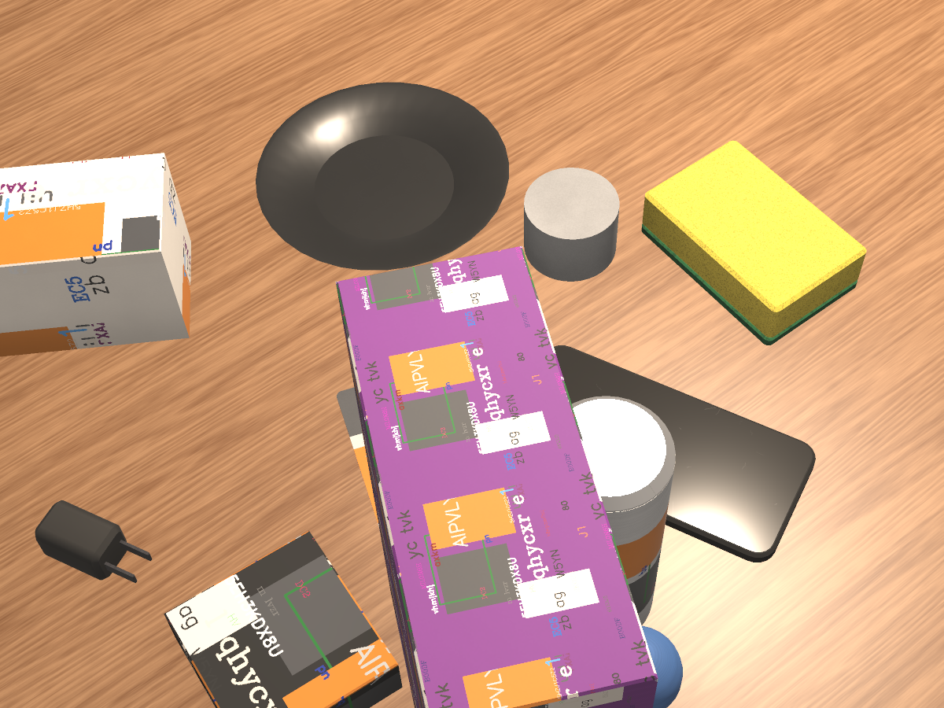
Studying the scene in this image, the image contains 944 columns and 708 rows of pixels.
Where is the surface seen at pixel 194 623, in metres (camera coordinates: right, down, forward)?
(-0.124, 0.120, 0.635)

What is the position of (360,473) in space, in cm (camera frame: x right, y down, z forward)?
(-5.6, 5.9, 70.9)

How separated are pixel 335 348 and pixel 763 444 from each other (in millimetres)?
228

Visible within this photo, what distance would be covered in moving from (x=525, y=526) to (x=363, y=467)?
297 mm

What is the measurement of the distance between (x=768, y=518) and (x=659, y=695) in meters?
0.116

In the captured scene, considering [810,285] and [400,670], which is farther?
[810,285]

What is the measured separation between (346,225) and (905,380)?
31.3cm

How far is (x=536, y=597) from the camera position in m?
0.408

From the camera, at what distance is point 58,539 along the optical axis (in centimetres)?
66.6

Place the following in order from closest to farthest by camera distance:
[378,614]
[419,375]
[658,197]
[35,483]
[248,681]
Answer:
[419,375]
[248,681]
[378,614]
[35,483]
[658,197]

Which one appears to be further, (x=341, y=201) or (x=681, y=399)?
(x=341, y=201)

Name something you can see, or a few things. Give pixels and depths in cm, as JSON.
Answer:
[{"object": "box", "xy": [285, 636], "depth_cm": 63.0}, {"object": "sponge", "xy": [752, 241], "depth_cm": 74.6}]

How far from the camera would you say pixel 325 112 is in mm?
837

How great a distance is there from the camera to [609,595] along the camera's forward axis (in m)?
0.408

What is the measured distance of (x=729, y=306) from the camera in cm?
75.6

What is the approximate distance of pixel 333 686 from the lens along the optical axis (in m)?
0.616

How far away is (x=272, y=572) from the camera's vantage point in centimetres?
64.9

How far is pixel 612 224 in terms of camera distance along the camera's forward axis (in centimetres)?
75.4
